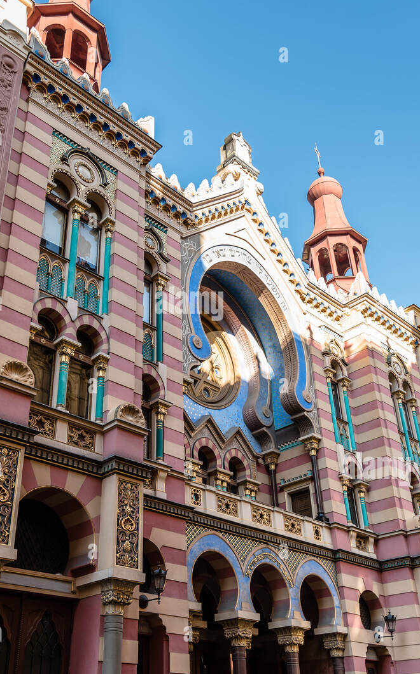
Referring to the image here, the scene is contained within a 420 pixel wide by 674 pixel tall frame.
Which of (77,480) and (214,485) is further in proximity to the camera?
(214,485)

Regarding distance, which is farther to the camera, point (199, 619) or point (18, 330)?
point (199, 619)

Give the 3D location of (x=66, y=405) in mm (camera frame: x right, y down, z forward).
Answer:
(-3160, 1499, 14837)

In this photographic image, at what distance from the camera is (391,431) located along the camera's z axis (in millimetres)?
25211

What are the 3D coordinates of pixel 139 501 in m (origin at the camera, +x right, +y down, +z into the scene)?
(-1.47, 3.39, 13.98)

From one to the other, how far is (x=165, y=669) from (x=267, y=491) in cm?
932

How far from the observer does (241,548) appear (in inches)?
699

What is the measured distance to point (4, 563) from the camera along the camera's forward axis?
11.2 metres

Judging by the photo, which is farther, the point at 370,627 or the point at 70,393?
the point at 370,627

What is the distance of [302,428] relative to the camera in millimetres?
23158

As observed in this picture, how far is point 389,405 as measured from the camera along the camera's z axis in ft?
85.2

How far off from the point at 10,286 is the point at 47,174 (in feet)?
12.2

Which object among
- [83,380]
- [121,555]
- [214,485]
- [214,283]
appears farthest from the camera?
[214,283]

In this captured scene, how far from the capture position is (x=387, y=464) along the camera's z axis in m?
24.0

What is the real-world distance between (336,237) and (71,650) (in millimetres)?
25415

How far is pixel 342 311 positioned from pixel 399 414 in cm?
462

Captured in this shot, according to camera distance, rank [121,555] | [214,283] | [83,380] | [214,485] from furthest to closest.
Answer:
[214,283]
[214,485]
[83,380]
[121,555]

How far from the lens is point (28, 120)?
16729 mm

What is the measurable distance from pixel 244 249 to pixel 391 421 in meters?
8.43

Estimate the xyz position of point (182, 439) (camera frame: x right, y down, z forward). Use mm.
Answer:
(-714, 2636, 17438)

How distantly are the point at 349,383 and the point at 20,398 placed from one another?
16263 mm

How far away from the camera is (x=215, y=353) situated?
77.8 feet

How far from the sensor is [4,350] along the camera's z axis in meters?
13.4
